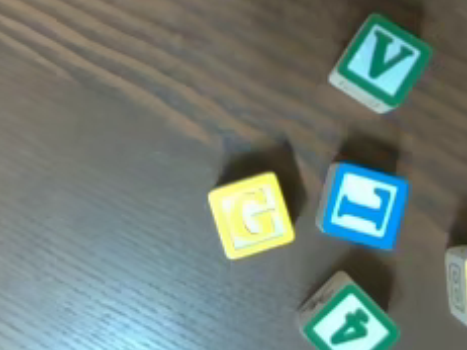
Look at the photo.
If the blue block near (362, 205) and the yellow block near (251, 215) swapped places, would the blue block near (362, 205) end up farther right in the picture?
No
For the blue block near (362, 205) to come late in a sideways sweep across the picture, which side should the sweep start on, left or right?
Left
